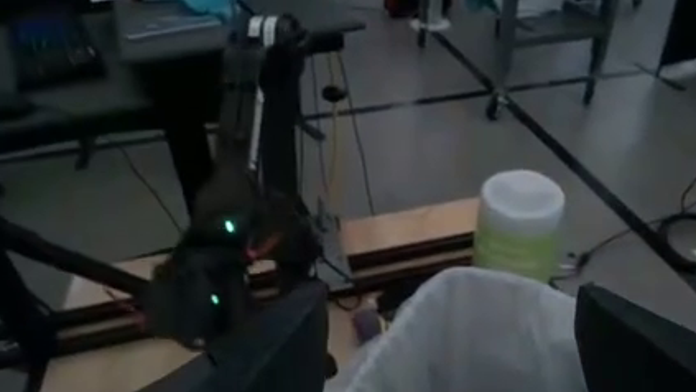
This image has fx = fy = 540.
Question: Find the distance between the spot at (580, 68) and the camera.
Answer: 3.16 m.

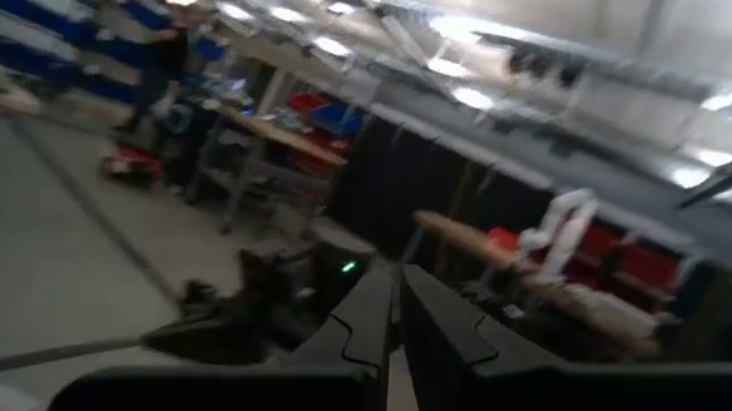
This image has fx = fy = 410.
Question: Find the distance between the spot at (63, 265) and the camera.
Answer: 2.10 m.

